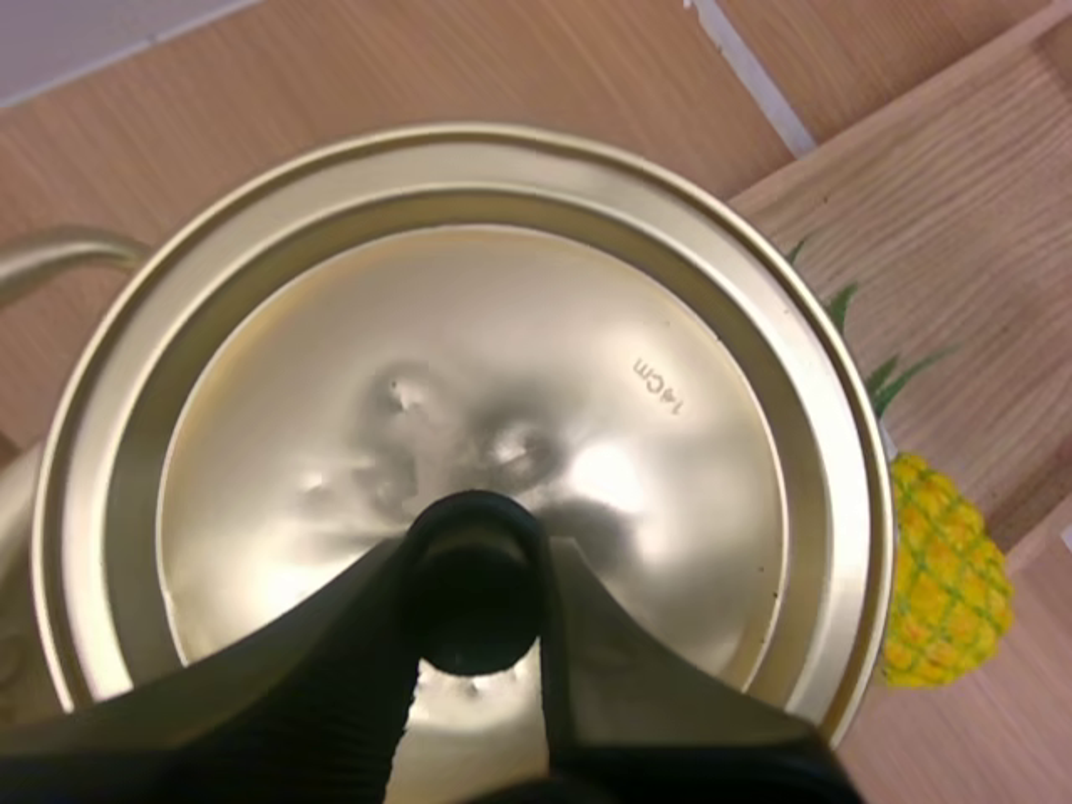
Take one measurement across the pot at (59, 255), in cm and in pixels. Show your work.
Actual size ~ 16.4 cm
Edges: (60, 408), (882, 442)
Size in the image = sqrt((882 - 60)**2 + (442 - 408)**2) = 823 px
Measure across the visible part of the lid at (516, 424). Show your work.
Actual size ~ 16.3 cm
Edges: (65, 407), (876, 439)
Size in the image = sqrt((876 - 65)**2 + (439 - 407)**2) = 812 px
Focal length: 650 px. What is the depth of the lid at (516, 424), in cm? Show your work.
Depth = focal length * actual size / size in the image = 650 * 16.3 / 812 = 13.0 cm
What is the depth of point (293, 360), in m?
0.136
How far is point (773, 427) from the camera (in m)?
0.144
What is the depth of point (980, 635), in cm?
16.9
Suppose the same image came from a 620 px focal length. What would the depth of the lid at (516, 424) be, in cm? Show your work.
Depth = focal length * actual size / size in the image = 620 * 16.3 / 812 = 12.4 cm
